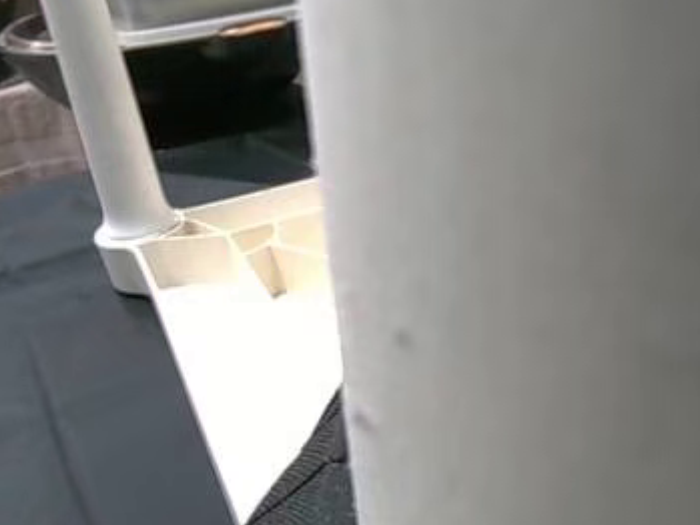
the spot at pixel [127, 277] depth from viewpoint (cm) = 51.3
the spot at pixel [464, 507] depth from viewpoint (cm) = 5.4
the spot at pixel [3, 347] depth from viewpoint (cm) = 48.5
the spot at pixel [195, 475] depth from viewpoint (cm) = 36.6
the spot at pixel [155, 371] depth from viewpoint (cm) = 44.2
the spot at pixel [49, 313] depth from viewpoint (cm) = 51.5
